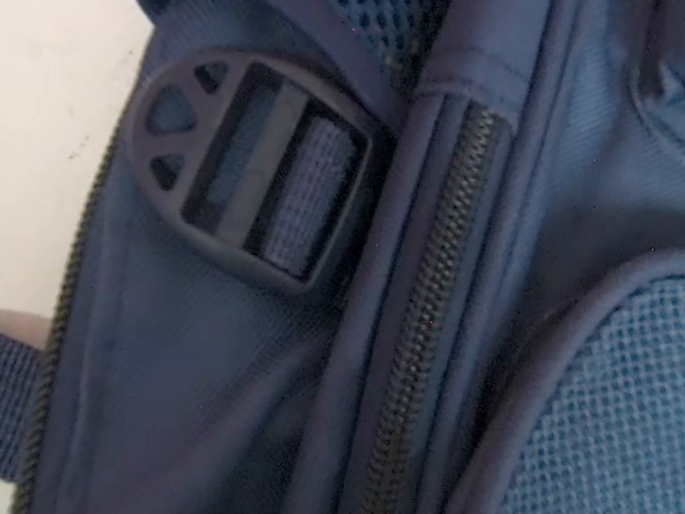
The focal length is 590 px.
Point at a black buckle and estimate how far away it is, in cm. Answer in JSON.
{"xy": [237, 124], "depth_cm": 9.9}
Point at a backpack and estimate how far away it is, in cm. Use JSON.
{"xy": [630, 279], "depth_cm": 10.3}
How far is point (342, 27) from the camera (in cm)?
9.9
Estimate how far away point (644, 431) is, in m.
0.107
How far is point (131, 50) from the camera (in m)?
0.130
